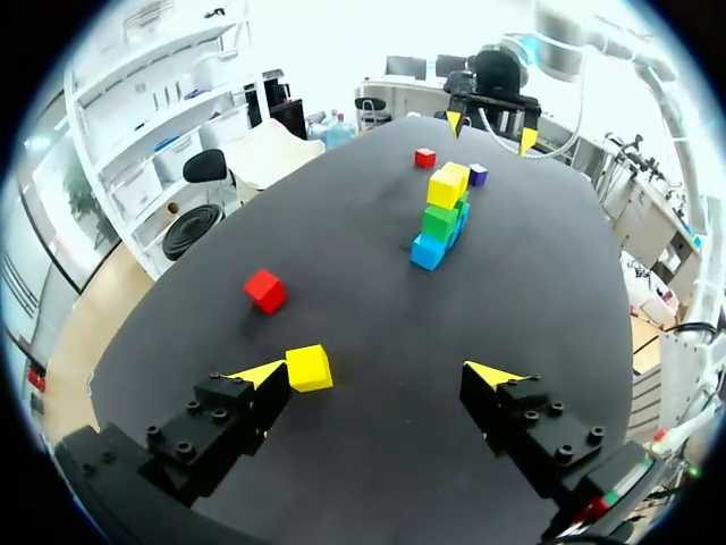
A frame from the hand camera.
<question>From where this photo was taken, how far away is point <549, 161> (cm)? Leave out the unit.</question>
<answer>53.8</answer>
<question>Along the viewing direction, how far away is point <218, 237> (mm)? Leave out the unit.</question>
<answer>319</answer>
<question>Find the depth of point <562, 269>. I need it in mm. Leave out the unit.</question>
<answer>269</answer>
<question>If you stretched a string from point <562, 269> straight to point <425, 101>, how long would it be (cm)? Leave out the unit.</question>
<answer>336.3</answer>
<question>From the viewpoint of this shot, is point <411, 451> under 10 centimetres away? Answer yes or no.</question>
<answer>no</answer>
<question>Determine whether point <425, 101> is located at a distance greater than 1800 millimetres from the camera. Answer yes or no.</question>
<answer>yes</answer>
